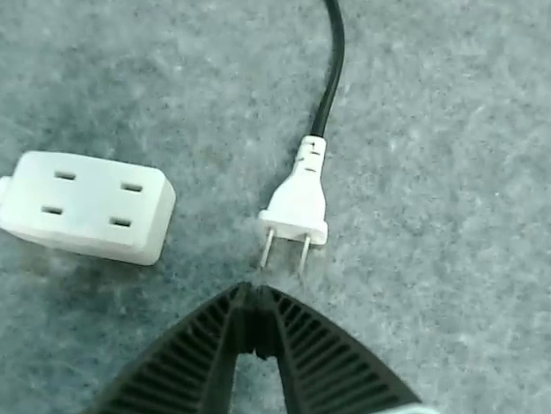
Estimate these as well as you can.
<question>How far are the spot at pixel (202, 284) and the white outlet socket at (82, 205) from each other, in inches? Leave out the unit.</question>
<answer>1.8</answer>
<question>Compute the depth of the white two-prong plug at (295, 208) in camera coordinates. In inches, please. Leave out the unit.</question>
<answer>5.7</answer>
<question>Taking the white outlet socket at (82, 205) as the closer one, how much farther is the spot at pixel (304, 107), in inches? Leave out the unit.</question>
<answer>1.3</answer>
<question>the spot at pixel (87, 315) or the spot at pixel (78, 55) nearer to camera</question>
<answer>spot at pixel (87, 315)</answer>
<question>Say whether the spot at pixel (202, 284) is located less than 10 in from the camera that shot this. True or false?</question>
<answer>True.</answer>
